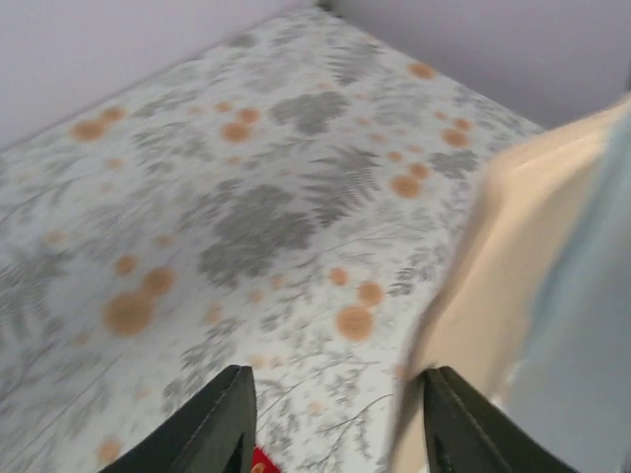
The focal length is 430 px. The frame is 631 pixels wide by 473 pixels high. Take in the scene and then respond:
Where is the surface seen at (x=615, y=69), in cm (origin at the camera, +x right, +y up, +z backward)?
(47.4, 26.4, -64.7)

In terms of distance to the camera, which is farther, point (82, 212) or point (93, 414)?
point (82, 212)

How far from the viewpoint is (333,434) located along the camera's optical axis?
0.373m

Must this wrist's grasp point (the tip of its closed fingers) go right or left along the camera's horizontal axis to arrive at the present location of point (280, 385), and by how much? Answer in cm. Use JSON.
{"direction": "left", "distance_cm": 3.7}

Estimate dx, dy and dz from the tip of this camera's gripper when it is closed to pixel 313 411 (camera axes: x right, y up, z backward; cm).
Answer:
(-0.8, -12.2, -28.7)

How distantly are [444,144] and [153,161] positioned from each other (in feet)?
1.333

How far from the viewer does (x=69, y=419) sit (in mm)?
353

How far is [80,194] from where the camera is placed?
0.484 meters

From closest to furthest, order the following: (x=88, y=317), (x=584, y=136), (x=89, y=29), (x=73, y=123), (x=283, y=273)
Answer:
(x=584, y=136)
(x=88, y=317)
(x=283, y=273)
(x=89, y=29)
(x=73, y=123)

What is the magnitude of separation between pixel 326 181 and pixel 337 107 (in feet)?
0.513

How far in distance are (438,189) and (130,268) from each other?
15.34 inches

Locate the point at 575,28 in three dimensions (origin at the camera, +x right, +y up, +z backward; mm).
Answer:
(408, 327, -646)

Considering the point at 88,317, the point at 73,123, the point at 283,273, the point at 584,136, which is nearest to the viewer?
the point at 584,136

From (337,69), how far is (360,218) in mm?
311

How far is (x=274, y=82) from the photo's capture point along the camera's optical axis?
0.657 m

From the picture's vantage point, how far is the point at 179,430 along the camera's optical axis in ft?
0.210

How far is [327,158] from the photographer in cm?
57.5

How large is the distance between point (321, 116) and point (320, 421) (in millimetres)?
420

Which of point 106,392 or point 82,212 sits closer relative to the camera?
point 106,392

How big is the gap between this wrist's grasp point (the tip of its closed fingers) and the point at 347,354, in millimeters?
334

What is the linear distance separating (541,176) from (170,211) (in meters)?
0.451

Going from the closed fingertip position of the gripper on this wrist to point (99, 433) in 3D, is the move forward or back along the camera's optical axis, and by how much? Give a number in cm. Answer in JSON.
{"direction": "forward", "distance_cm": 25.4}

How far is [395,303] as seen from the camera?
1.508 feet

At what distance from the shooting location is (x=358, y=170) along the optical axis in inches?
22.42

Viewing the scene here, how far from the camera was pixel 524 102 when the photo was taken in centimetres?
75.5

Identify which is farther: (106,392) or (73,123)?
(73,123)

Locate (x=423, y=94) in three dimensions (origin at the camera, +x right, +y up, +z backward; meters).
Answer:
(0.179, 0.236, -0.698)
